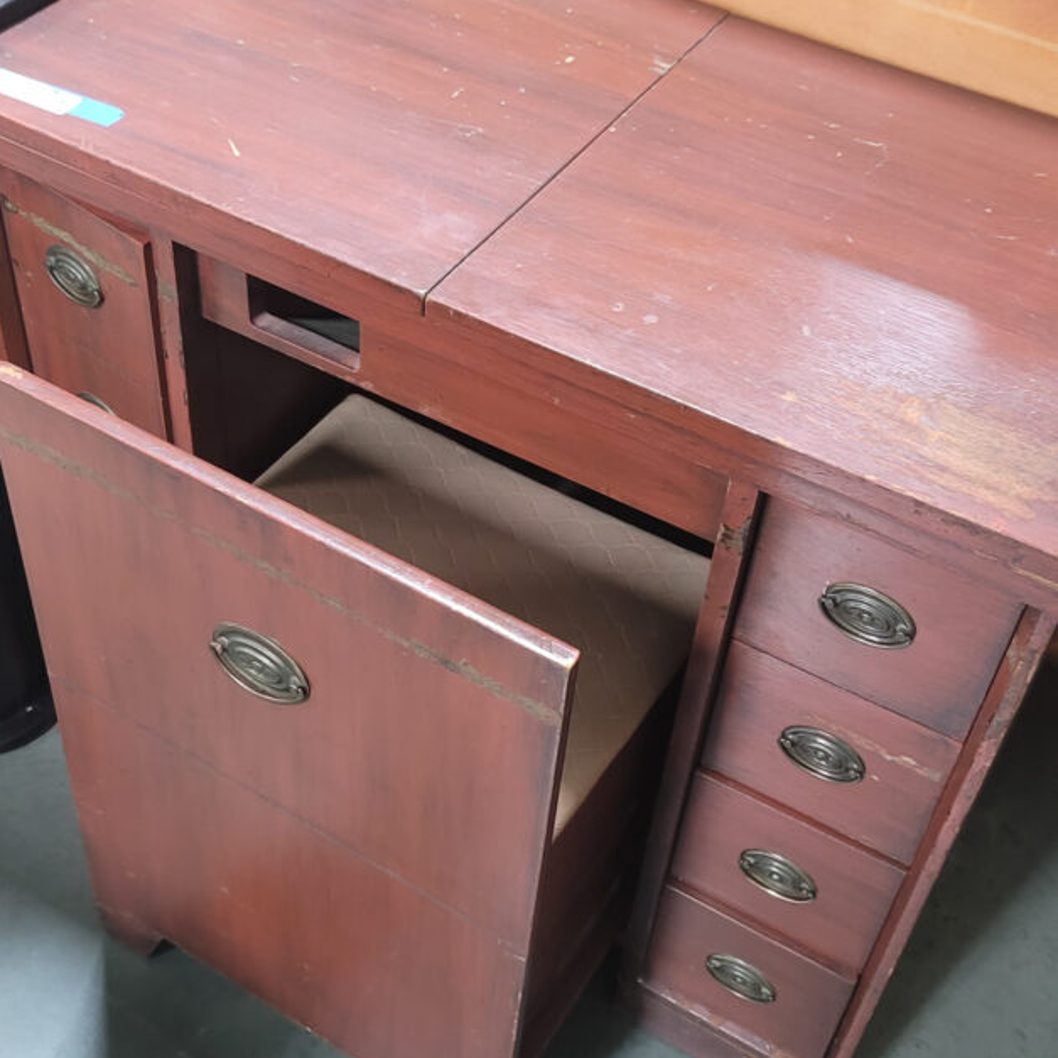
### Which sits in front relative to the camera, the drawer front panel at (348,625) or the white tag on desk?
drawer front panel

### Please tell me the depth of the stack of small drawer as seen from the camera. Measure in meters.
1.81

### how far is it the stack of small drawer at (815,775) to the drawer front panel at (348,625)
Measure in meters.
0.45

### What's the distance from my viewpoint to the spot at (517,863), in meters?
1.68

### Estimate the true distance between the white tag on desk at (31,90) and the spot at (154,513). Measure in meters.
0.43

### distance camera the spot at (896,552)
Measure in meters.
1.63

